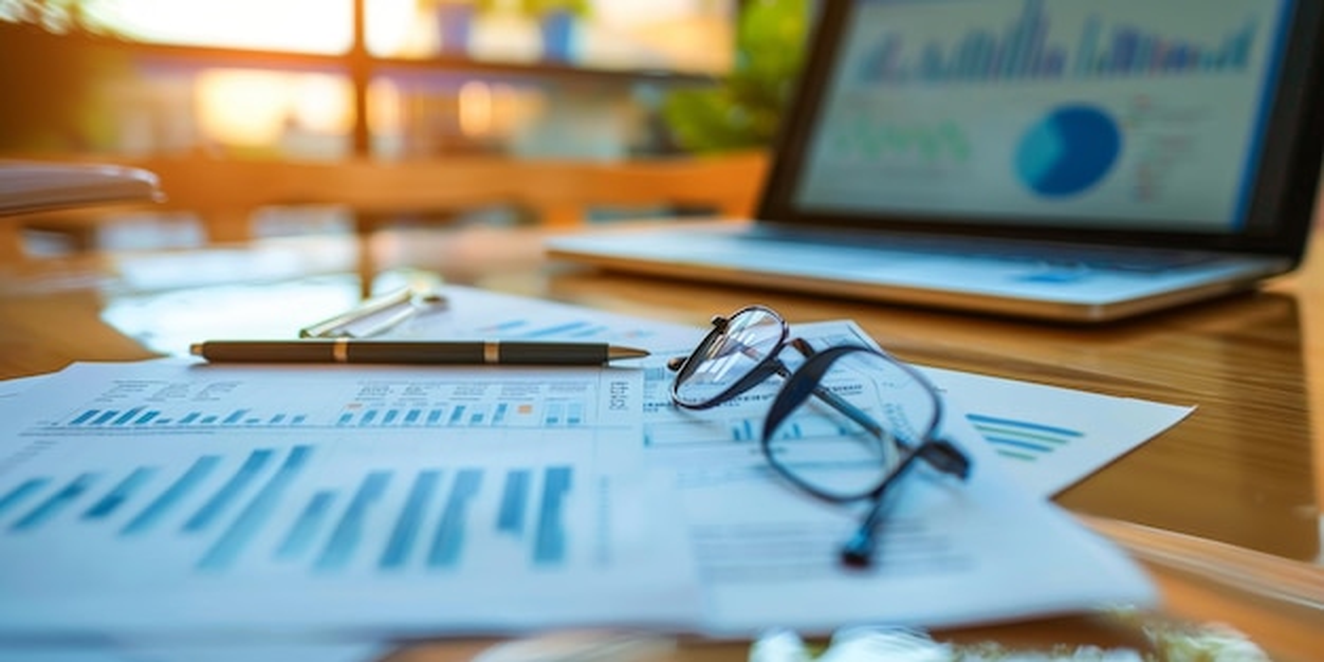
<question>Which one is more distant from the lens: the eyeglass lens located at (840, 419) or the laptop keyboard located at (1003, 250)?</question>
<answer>The laptop keyboard sits farther back.</answer>
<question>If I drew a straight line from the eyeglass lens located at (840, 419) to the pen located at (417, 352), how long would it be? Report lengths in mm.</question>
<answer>~155 millimeters</answer>
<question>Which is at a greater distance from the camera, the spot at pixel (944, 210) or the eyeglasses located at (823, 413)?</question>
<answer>The spot at pixel (944, 210) is further.</answer>
